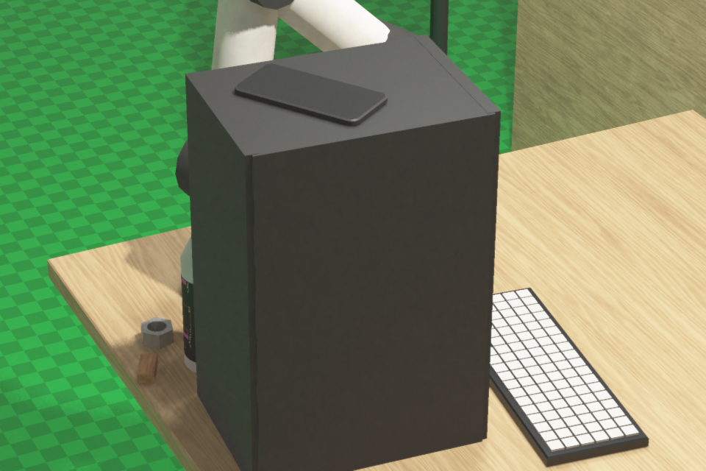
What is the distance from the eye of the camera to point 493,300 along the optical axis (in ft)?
9.307

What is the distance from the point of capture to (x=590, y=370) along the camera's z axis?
2.703m

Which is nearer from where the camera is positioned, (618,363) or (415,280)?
(415,280)

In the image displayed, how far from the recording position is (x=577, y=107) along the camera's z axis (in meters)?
4.218

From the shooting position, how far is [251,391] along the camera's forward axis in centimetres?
244.1

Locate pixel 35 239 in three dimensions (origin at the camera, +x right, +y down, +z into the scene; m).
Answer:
(-0.607, 0.008, 4.207)

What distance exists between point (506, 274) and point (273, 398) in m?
0.571

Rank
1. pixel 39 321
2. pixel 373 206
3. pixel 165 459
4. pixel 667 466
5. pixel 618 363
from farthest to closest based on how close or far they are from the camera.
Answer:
pixel 39 321 → pixel 165 459 → pixel 618 363 → pixel 667 466 → pixel 373 206

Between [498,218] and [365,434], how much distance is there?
618mm

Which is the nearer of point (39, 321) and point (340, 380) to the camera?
point (340, 380)

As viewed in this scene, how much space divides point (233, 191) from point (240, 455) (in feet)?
1.144

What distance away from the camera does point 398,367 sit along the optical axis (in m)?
2.496

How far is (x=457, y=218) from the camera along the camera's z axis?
7.962 ft

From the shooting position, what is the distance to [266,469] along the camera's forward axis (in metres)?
2.497

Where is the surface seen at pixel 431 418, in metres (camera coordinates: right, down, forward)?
(0.091, 0.212, 2.550)

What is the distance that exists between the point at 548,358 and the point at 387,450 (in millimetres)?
283

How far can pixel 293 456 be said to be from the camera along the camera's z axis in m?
2.502
